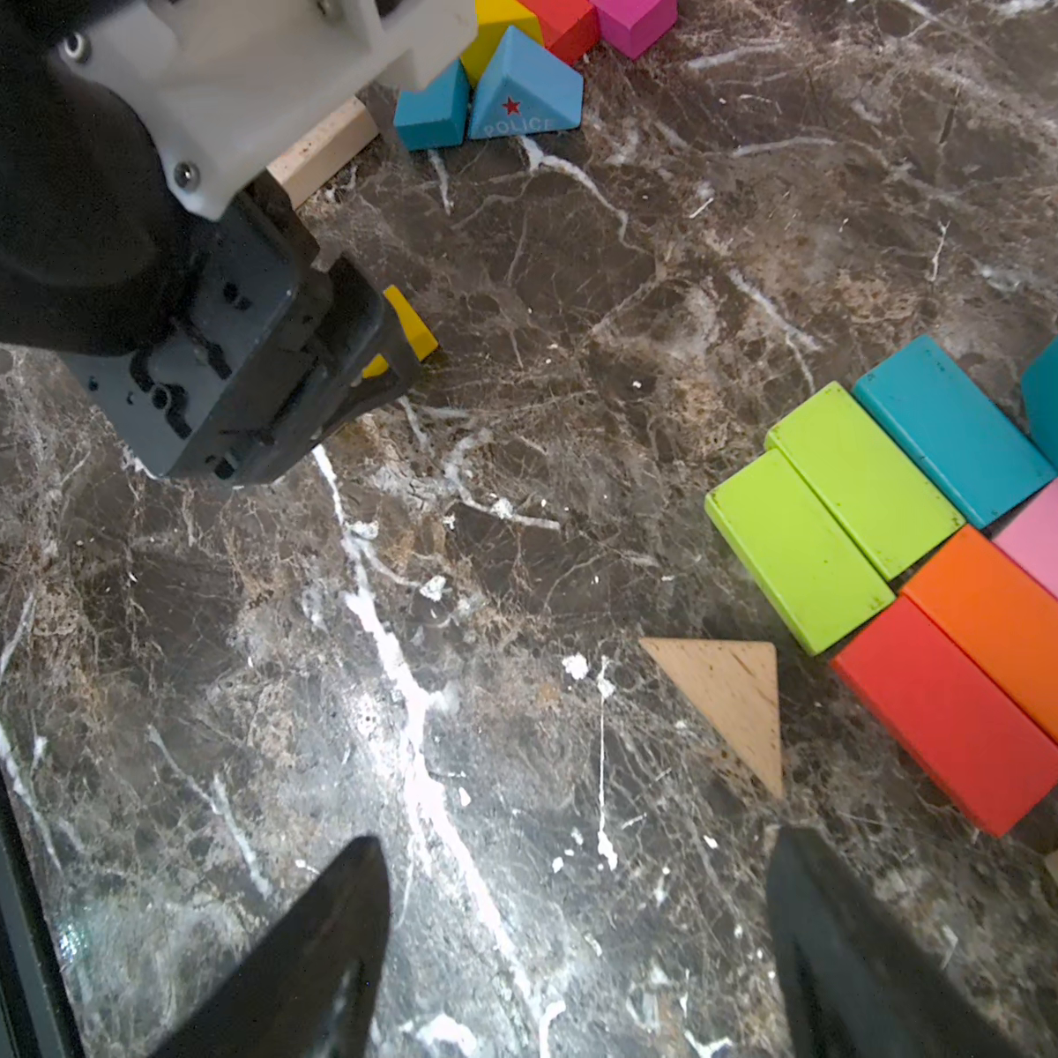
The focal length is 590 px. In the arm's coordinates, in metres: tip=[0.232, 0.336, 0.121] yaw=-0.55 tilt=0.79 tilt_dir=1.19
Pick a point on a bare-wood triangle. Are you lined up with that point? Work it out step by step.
Bare-wood triangle: pixel (733, 701)
Spot straight below the gripper: (641, 795)
Offset right in the image ≈ 0.030 m
Offset up in the image ≈ 0.027 m
Image right, in the arm's axes = (cos(yaw), sin(yaw)) = (cos(-0.55), sin(-0.55)) = (0.853, -0.523)
Image up, in the arm's axes = (-sin(yaw), cos(yaw)) = (0.523, 0.853)
Move = offset right × image right + offset up × image up = 0.030 × (0.853, -0.523) + 0.027 × (0.523, 0.853) = (0.040, 0.007) m
Goal = tip + move = (0.232, 0.336) + (0.040, 0.007) = (0.272, 0.343) m
Distance to move = √(0.040² + 0.007²) = 0.041 m
Lined up (within 0.02 m)? 0.041 ≥ 0.02, so no
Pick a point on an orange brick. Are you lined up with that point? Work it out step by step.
Orange brick: pixel (1022, 638)
Spot straight below the gripper: (641, 795)
Offset right in the image ≈ 0.115 m
Offset up in the image ≈ 0.044 m
Image right, in the arm's axes = (cos(yaw), sin(yaw)) = (cos(-0.55), sin(-0.55)) = (0.853, -0.523)
Image up, in the arm's axes = (-sin(yaw), cos(yaw)) = (0.523, 0.853)
Move = offset right × image right + offset up × image up = 0.115 × (0.853, -0.523) + 0.044 × (0.523, 0.853) = (0.121, -0.023) m
Goal = tip + move = (0.232, 0.336) + (0.121, -0.023) = (0.353, 0.313) m
Distance to move = √(0.121² + (-0.023)²) = 0.123 m
Lined up (within 0.02 m)? 0.123 ≥ 0.02, so no
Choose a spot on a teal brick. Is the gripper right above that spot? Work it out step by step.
Teal brick: pixel (952, 426)
Spot straight below the gripper: (641, 795)
Offset right in the image ≈ 0.107 m
Offset up in the image ≈ 0.109 m
Image right, in the arm's axes = (cos(yaw), sin(yaw)) = (cos(-0.55), sin(-0.55)) = (0.853, -0.523)
Image up, in the arm's axes = (-sin(yaw), cos(yaw)) = (0.523, 0.853)
Move = offset right × image right + offset up × image up = 0.107 × (0.853, -0.523) + 0.109 × (0.523, 0.853) = (0.148, 0.037) m
Goal = tip + move = (0.232, 0.336) + (0.148, 0.037) = (0.380, 0.373) m
Distance to move = √(0.148² + 0.037²) = 0.153 m
Lined up (within 0.02 m)? 0.153 ≥ 0.02, so no
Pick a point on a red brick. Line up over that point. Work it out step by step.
Red brick: pixel (949, 715)
Spot straight below the gripper: (641, 795)
Offset right in the image ≈ 0.092 m
Offset up in the image ≈ 0.024 m
Image right, in the arm's axes = (cos(yaw), sin(yaw)) = (cos(-0.55), sin(-0.55)) = (0.853, -0.523)
Image up, in the arm's axes = (-sin(yaw), cos(yaw)) = (0.523, 0.853)
Move = offset right × image right + offset up × image up = 0.092 × (0.853, -0.523) + 0.024 × (0.523, 0.853) = (0.091, -0.028) m
Goal = tip + move = (0.232, 0.336) + (0.091, -0.028) = (0.323, 0.308) m
Distance to move = √(0.091² + (-0.028)²) = 0.095 m
Already lined up (within 0.02 m)? 0.095 ≥ 0.02, so no
